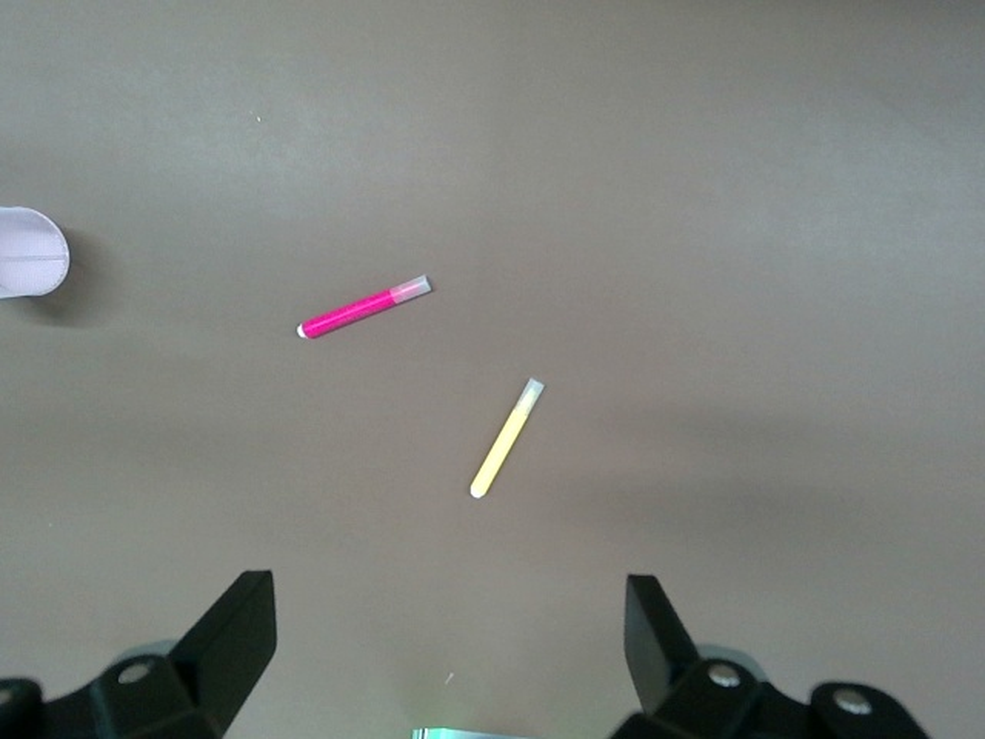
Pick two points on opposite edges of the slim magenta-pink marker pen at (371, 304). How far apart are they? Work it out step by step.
Real size ~ 13.4 cm
Opposite edges: (298, 334), (428, 282)
Apparent size = sqrt((428 - 298)**2 + (334 - 282)**2) = 140 px
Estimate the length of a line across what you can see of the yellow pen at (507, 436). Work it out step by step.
Real size ~ 13.3 cm
Opposite edges: (474, 496), (538, 381)
Apparent size = sqrt((538 - 474)**2 + (496 - 381)**2) = 132 px
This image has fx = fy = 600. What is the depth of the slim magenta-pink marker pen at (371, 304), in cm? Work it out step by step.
Distance from the camera = focal length * real size / apparent size = 600 * 13.4 / 140 = 57.4 cm
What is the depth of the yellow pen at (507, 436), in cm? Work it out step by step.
Distance from the camera = focal length * real size / apparent size = 600 * 13.3 / 132 = 60.5 cm
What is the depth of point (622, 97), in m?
0.530
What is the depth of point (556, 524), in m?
0.613
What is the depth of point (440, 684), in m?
0.654
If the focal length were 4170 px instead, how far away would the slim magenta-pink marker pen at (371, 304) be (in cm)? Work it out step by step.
Distance from the camera = focal length * real size / apparent size = 4170 * 13.4 / 140 = 399.1 cm
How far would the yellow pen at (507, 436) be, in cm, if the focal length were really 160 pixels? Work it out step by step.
Distance from the camera = focal length * real size / apparent size = 160 * 13.3 / 132 = 16.1 cm
